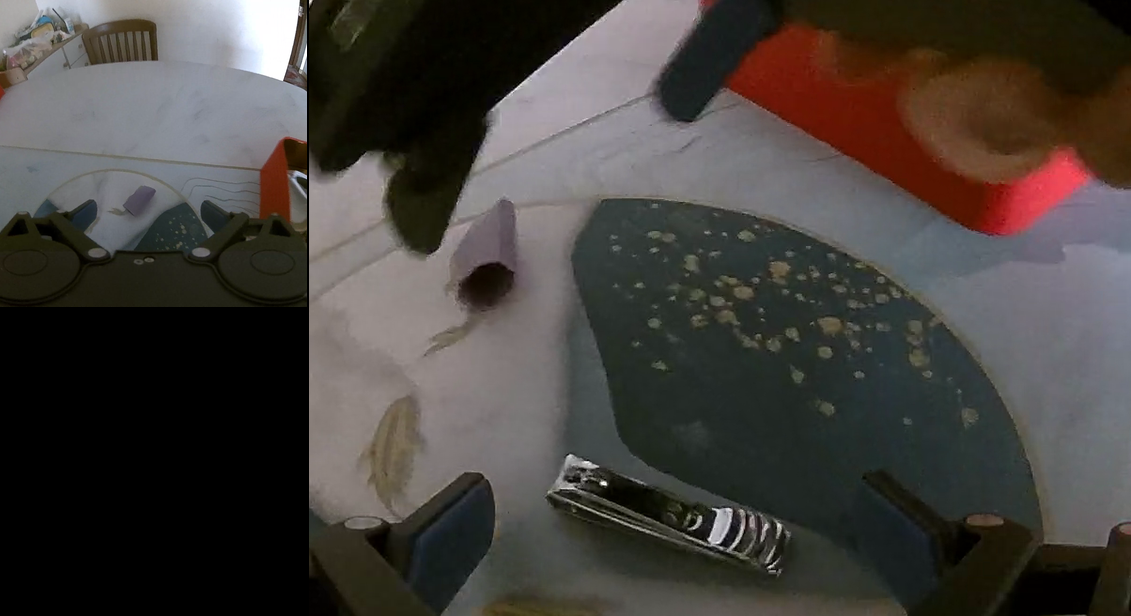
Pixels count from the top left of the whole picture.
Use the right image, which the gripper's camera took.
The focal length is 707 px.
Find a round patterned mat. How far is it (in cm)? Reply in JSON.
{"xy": [777, 348], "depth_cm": 20.3}
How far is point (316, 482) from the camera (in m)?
0.174
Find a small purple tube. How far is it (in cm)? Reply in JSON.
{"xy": [490, 259], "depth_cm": 21.6}
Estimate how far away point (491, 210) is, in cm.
23.3
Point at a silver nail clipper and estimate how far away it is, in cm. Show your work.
Location: (673, 518)
Endpoints: (555, 480), (784, 551)
Apparent span = sqrt((784 - 555)^2 + (551 - 480)^2) = 240 px
True span: about 5.7 cm
Depth = focal length * true span / apparent span = 707 * 5.7 / 240 = 16.8 cm
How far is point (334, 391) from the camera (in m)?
0.198
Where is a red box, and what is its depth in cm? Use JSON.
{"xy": [871, 104], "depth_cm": 25.3}
